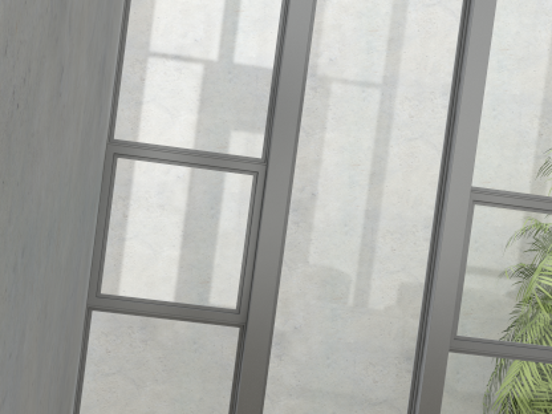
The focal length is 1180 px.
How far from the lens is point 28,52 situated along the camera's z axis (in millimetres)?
2110

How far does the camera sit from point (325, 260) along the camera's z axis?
5961 millimetres

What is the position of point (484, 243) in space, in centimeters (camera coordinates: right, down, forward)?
(107, 19, 604)

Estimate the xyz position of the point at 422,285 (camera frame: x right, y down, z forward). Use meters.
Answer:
(0.75, 0.40, 6.02)

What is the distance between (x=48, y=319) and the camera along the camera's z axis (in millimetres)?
3391

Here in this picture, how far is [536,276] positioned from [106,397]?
228 cm

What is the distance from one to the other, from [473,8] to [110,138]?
191 centimetres

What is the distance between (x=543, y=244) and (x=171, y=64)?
2.11m

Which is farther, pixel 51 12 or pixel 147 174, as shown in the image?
pixel 147 174

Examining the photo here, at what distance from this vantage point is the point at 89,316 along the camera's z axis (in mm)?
5843

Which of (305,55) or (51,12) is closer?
(51,12)

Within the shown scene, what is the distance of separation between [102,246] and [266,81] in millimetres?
1155

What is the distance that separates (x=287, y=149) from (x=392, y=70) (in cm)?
68

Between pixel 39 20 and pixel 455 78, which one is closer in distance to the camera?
pixel 39 20

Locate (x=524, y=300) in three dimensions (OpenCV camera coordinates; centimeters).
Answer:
(129, 48, 607)

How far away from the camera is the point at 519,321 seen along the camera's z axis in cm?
608

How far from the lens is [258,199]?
19.3 feet

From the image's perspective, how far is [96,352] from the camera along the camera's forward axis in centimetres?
586

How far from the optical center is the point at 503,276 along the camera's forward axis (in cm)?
606

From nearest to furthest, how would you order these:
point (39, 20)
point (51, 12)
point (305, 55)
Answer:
point (39, 20) → point (51, 12) → point (305, 55)

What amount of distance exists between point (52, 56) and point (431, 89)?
3.67m

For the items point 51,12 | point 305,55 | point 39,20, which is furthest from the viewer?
point 305,55

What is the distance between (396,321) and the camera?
6010 millimetres
